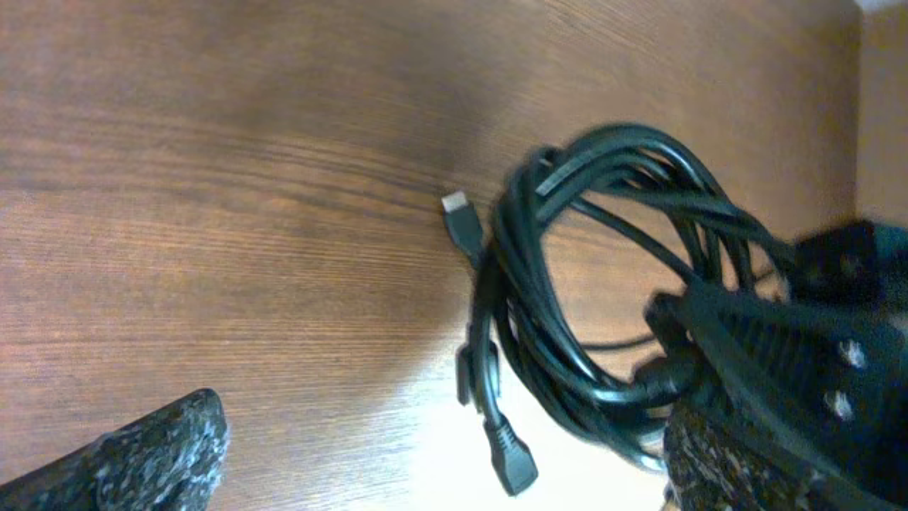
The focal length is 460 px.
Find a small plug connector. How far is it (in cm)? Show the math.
Pixel: (512, 459)
Endpoints: (492, 462), (525, 445)
Span in the image = √((525 - 492)² + (462 - 445)²) = 37 px
Real span ≈ 1.4 cm
Depth = focal length × real span / span in the image = 460 × 1.4 / 37 = 17.4 cm
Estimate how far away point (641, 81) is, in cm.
40.9
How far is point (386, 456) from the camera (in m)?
0.275
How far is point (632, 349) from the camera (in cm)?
40.1
